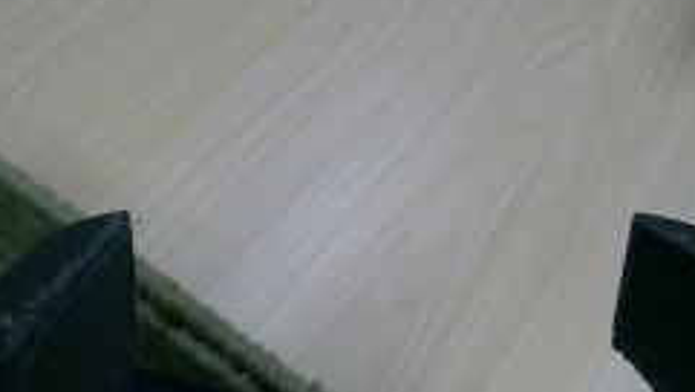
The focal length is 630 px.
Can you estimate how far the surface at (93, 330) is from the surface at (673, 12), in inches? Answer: 18 in
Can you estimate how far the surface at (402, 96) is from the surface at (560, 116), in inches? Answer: 4 in
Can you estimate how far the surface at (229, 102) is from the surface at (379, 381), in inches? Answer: 7 in
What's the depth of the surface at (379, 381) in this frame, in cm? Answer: 28 cm
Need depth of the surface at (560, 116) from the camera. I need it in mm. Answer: 373 mm
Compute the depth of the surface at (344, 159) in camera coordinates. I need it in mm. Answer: 346 mm
